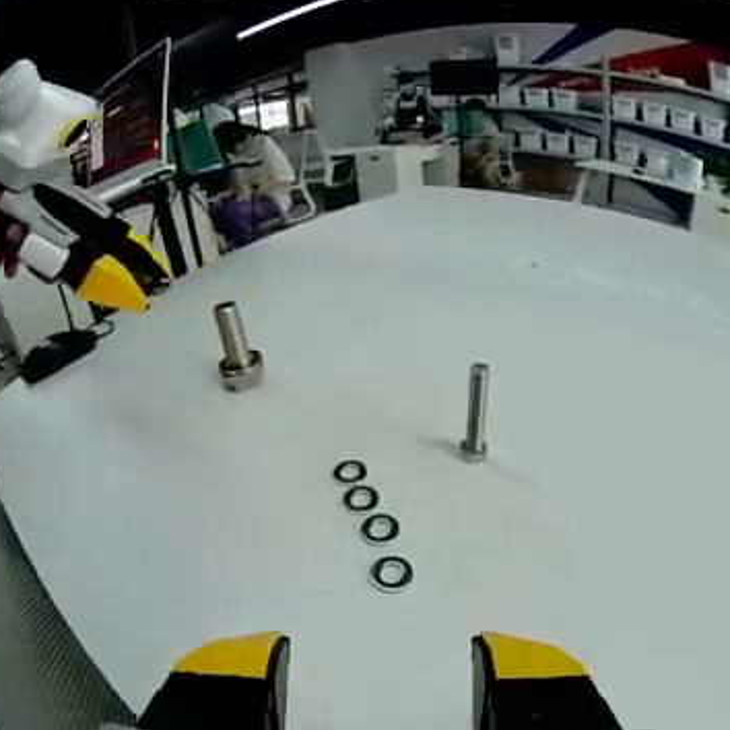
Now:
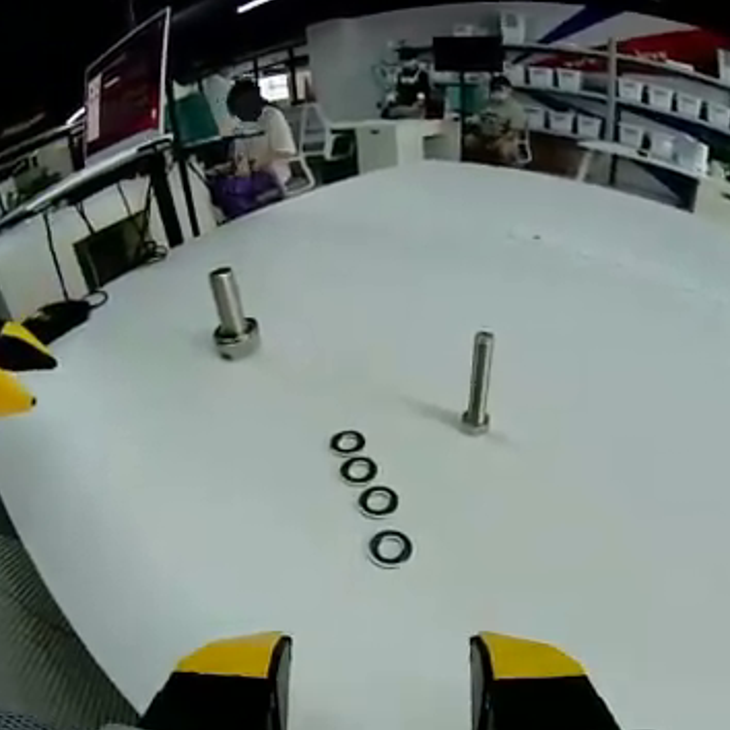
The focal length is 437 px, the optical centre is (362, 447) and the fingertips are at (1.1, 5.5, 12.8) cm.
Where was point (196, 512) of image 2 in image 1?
[202, 539]
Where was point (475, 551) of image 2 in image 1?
[474, 574]
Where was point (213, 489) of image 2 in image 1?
[219, 517]
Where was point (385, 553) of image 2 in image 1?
[386, 578]
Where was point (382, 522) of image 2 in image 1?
[384, 549]
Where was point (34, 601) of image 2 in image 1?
[41, 619]
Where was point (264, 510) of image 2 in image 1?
[269, 537]
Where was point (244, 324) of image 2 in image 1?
[248, 357]
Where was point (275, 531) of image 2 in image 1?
[279, 557]
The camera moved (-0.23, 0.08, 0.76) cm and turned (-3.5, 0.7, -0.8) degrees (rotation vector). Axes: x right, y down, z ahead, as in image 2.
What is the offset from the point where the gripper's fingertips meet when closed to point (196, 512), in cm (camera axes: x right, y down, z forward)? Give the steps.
Same point in image 1: (202, 539)
Lens distortion: small
With the camera's turn undone = (202, 539) rotated by (3.5, -0.7, 0.8) degrees = (197, 510)
Shift in y = 510 - 512 = -2 px, too small to triangulate
Estimated depth ≈ 21.9 cm
Right of the camera ≈ -8.8 cm
Down from the camera ≈ 3.4 cm
From the fingertips = (right, down, depth) - fingertips = (-8.8, 3.4, 21.9) - (1.1, 5.5, 12.8) = (-9.9, -2.1, 9.1) cm
If I closed now, would that point be between the fingertips? no
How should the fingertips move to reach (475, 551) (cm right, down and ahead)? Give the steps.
Same point in image 1: (474, 574)
Lens distortion: too large to triangulate
Estimated depth ≈ 18.8 cm
Right of the camera ≈ 5.1 cm
Down from the camera ≈ 4.7 cm
From the fingertips = (right, down, depth) - fingertips = (5.1, 4.7, 18.8) - (1.1, 5.5, 12.8) = (4.0, -0.8, 6.0) cm
If I closed now, would that point be between the fingertips? no
